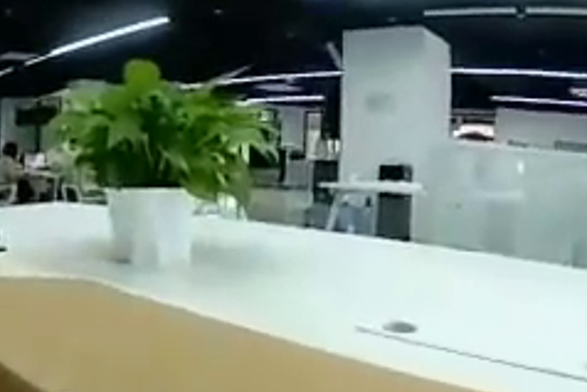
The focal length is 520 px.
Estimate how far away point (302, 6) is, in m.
4.566
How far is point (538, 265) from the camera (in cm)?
89.9
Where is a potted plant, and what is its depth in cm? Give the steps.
Location: (164, 141)
Edges: (105, 188), (255, 113)
Apparent span = √((255 - 105)² + (188 - 113)²) = 168 px
Actual span ≈ 27.4 cm
Depth = focal length × actual span / apparent span = 520 × 27.4 / 168 = 84.8 cm
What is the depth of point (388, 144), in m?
5.148
